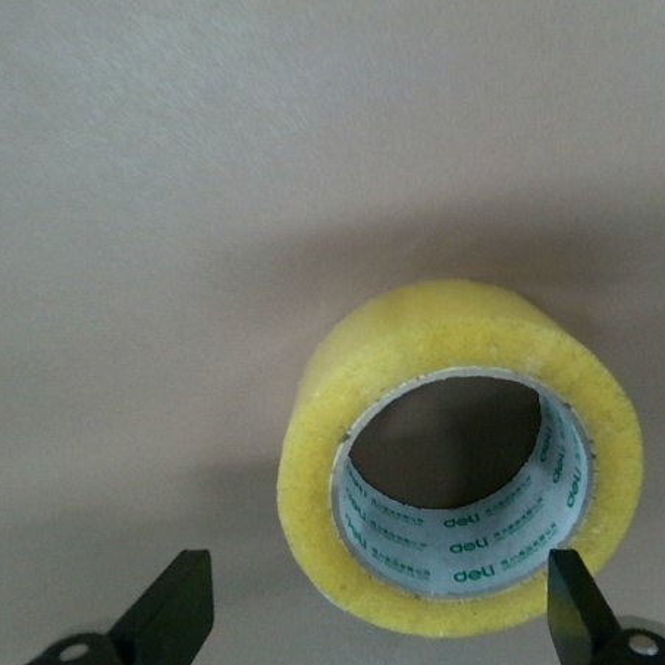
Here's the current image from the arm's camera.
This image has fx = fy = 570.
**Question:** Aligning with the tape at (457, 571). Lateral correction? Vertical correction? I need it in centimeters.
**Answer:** 2 cm right, 1 cm down

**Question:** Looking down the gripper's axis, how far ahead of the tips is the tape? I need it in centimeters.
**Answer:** 2 cm

